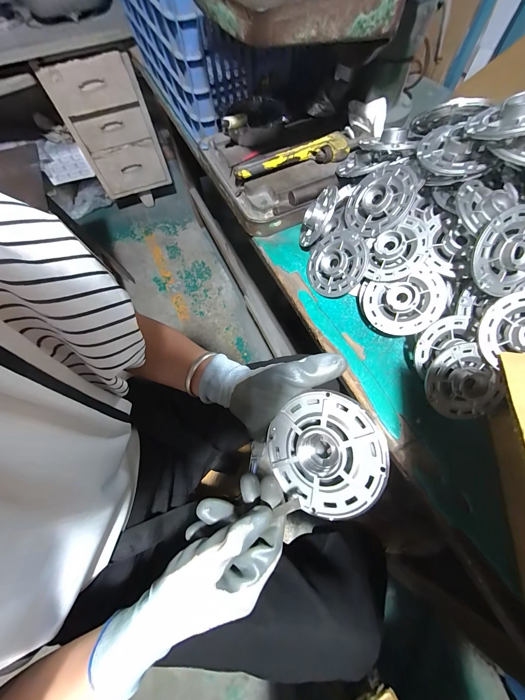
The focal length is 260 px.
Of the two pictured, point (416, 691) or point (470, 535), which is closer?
point (470, 535)

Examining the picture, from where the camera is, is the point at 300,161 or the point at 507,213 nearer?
the point at 507,213

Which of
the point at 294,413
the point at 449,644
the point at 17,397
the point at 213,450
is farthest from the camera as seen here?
the point at 449,644

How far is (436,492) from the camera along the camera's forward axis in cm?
34.6

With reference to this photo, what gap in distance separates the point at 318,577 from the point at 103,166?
179.4 centimetres

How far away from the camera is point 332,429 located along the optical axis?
0.239 metres

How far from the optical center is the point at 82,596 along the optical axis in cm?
28.5

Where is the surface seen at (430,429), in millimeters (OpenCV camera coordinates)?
(244, 115, 382)

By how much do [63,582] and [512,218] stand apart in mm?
622

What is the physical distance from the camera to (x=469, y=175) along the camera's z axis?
372 mm

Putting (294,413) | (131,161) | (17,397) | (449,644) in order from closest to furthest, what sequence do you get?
1. (17,397)
2. (294,413)
3. (449,644)
4. (131,161)

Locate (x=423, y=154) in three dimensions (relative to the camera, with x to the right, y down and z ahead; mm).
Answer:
(243, -294, 396)

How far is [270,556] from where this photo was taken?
210 millimetres

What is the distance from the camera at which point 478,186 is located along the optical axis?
0.375 meters

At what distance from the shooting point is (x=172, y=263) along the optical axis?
1440 mm

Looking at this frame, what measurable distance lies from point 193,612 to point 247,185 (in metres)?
0.623

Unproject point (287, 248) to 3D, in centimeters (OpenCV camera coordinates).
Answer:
(5.0, -20.5, 53.2)

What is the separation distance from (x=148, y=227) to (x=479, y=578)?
6.113 ft

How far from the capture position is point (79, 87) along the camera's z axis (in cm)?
107.0

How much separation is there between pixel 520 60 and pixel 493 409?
33.73 inches

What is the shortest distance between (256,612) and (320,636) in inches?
3.08

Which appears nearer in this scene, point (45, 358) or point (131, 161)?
point (45, 358)

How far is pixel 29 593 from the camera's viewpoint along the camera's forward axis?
199 millimetres
